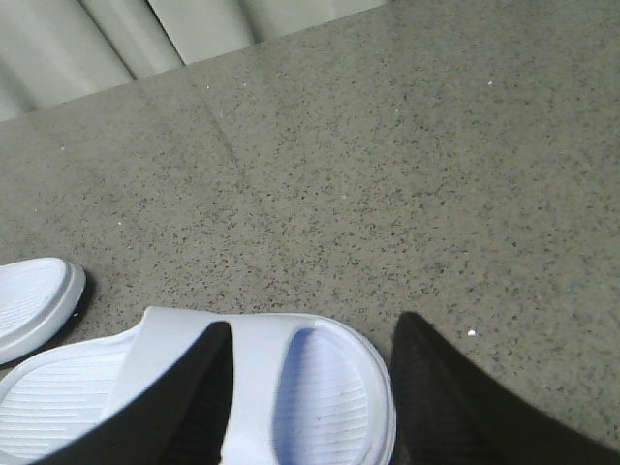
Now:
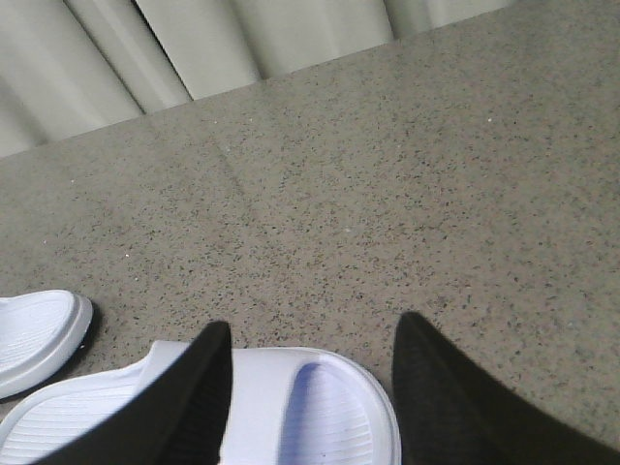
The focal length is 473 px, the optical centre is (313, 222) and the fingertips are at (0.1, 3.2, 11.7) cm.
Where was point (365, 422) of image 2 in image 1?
[360, 386]
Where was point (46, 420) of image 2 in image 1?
[40, 387]
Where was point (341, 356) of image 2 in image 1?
[337, 322]
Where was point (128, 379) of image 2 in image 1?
[121, 345]
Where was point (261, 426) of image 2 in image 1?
[255, 391]
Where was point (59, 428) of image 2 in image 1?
[53, 394]
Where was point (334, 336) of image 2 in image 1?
[330, 302]
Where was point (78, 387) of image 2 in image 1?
[72, 354]
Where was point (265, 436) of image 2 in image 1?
[260, 400]
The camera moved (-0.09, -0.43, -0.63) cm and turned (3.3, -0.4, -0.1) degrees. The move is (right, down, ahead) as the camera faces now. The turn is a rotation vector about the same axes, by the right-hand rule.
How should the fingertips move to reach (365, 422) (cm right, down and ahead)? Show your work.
In image 1: (360, 386)
Lens distortion: small
Without the rotation = (360, 386) rotated by (-3.3, 0.4, 0.1) degrees = (364, 417)
Shift in y = 417 - 422 = -5 px, too small to triangulate
Depth ~ 22.2 cm
Right of the camera = (x - centre x) * depth / focal length = (365 - 313) * 22.2 / 473 = 2.4 cm
Down from the camera = (y - centre y) * depth / focal length = (422 - 222) * 22.2 / 473 = 9.4 cm
From the fingertips = (right, down, depth) - fingertips = (2.4, 9.4, 22.2) - (0.1, 3.2, 11.7) = (2.3, 6.2, 10.5) cm
If I closed now, would that point be between the fingertips? no
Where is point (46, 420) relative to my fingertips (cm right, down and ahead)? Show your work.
In image 1: (40, 387)
Lens distortion: small
Without the rotation = (40, 387) rotated by (-3.3, 0.4, 0.1) degrees = (38, 417)
Shift in x = 38 - 46 = -8 px, too small to triangulate
Depth ~ 28.5 cm
Right of the camera ~ -15.9 cm
Down from the camera ~ 11.8 cm
From the fingertips = (right, down, depth) - fingertips = (-15.9, 11.8, 28.5) - (0.1, 3.2, 11.7) = (-16.0, 8.6, 16.8) cm
If I closed now, would that point be between the fingertips? no
